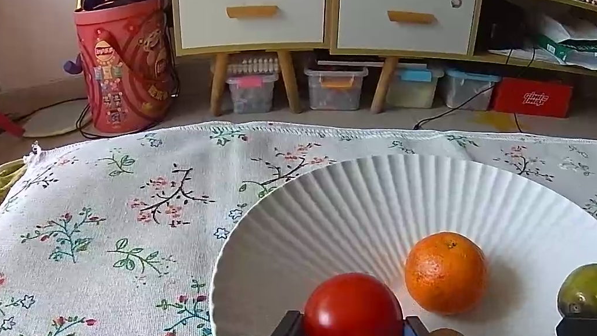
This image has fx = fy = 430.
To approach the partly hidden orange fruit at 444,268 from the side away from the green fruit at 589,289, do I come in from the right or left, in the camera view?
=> Left.
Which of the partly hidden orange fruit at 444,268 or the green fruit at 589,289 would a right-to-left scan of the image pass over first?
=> The green fruit.
